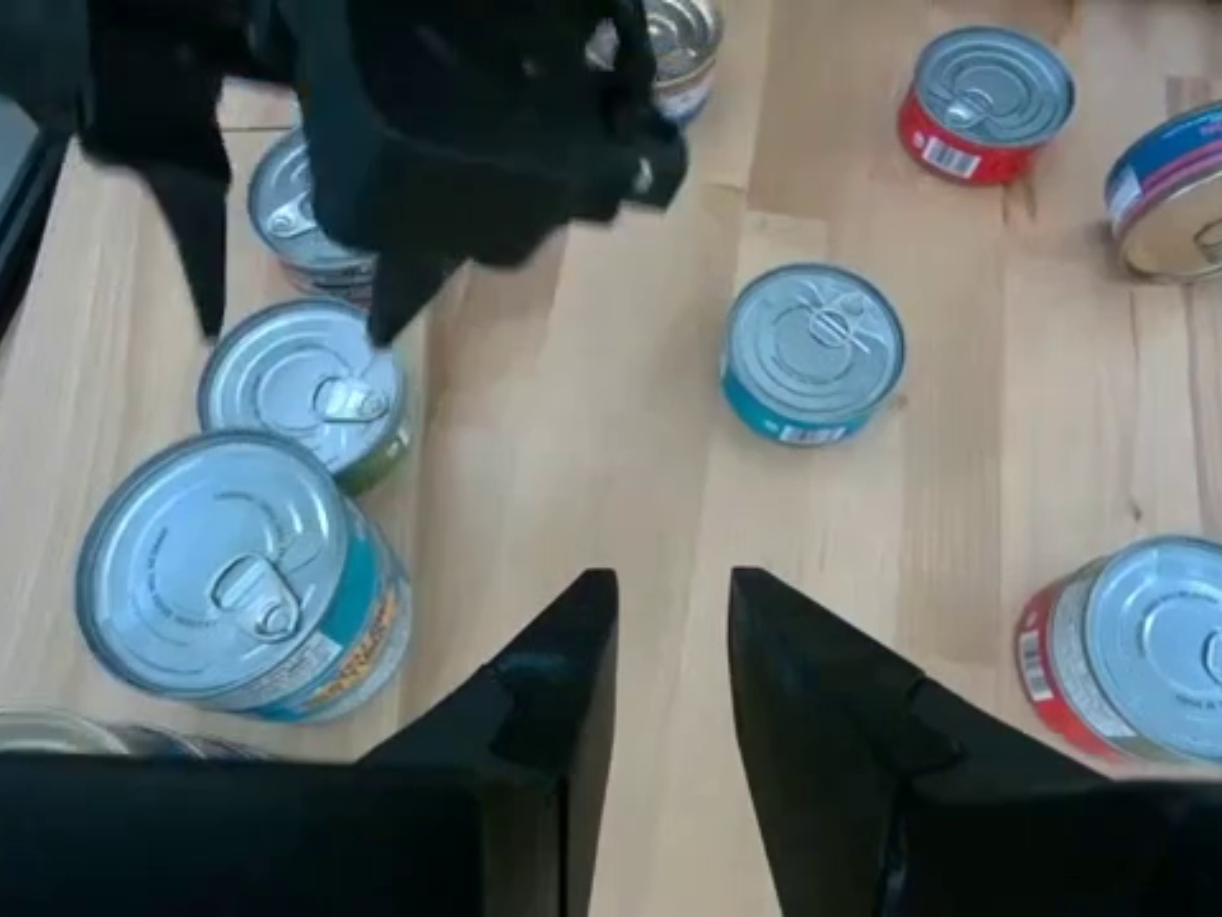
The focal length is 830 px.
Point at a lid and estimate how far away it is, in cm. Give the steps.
Location: (301, 380)
Endpoints: (217, 347), (400, 408)
Size in the image = √((400 - 217)² + (408 - 347)²) = 193 px
Actual size ≈ 8.3 cm
Depth = focal length × actual size / size in the image = 830 × 8.3 / 193 = 35.7 cm
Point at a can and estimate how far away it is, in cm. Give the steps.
Location: (1172, 671)
Endpoints: (1171, 538), (1171, 760)
Size in the image = 760 - 538 = 222 px
Actual size ≈ 8.4 cm
Depth = focal length × actual size / size in the image = 830 × 8.4 / 222 = 31.4 cm
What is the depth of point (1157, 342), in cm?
42.6
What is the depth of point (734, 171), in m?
0.464
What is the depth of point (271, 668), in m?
0.224
